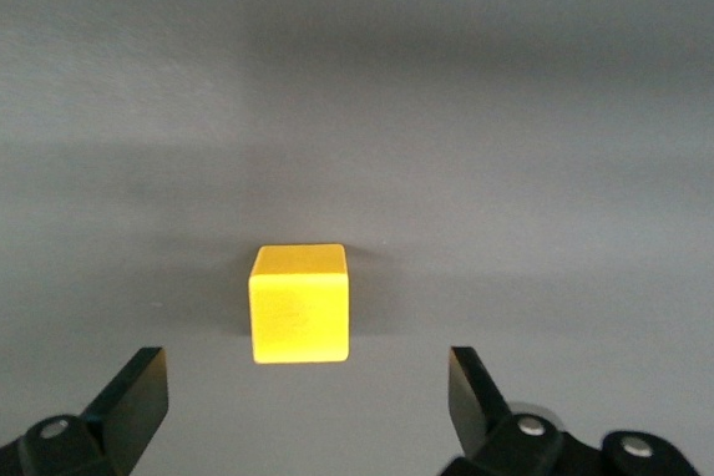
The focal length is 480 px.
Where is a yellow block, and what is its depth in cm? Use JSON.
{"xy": [297, 282], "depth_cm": 24.2}
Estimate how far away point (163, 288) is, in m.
0.297
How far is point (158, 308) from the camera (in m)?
0.300
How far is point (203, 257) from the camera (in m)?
0.294
